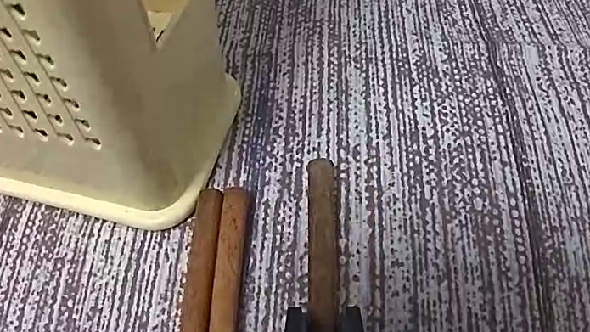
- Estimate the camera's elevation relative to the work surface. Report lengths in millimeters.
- 128 millimeters.
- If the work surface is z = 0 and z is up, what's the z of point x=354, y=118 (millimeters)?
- 0 millimeters.
